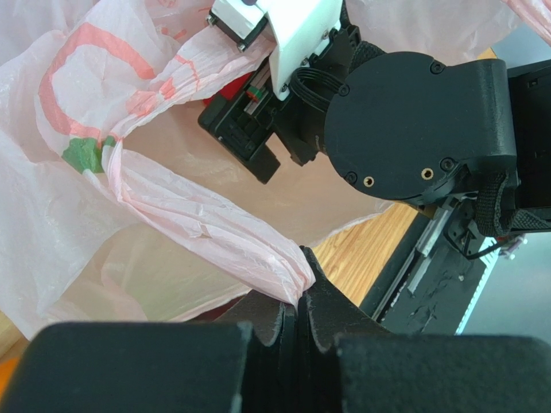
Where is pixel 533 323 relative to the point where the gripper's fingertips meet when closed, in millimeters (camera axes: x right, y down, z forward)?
(421, 175, 438)

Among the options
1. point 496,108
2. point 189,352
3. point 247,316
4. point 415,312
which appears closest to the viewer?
point 189,352

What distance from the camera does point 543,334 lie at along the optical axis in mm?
596

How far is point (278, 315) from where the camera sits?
0.083 m

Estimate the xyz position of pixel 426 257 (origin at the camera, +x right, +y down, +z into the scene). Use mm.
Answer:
(211, 71, 506)

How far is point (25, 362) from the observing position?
32mm

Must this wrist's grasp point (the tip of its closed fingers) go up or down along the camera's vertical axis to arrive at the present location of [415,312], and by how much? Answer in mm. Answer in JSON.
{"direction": "down", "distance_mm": 122}

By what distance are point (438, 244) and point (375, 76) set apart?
1.439ft

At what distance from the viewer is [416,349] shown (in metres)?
0.031

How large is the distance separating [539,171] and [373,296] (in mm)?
332

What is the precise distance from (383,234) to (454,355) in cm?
47.1

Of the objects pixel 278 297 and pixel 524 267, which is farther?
pixel 524 267

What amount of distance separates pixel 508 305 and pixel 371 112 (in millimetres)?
577

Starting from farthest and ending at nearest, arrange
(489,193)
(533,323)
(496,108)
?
(533,323)
(489,193)
(496,108)

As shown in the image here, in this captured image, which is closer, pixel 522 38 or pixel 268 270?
pixel 268 270

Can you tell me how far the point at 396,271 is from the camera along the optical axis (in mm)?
494

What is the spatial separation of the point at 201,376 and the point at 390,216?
0.489 metres

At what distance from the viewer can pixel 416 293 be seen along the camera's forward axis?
492 millimetres

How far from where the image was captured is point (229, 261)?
100 mm

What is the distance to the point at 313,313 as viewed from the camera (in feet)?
0.271

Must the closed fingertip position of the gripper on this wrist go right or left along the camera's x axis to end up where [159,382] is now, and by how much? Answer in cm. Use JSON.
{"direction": "left", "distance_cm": 1.8}

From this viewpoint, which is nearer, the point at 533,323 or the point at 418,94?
the point at 418,94

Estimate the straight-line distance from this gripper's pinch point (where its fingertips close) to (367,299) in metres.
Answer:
0.349

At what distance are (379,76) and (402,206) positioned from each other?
1.289ft

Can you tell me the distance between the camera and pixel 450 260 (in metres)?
0.523

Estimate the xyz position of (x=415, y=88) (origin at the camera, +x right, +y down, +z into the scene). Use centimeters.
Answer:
(5.1, -4.3, 13.2)

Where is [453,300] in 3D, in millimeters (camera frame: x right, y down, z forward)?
(255, 134, 514)
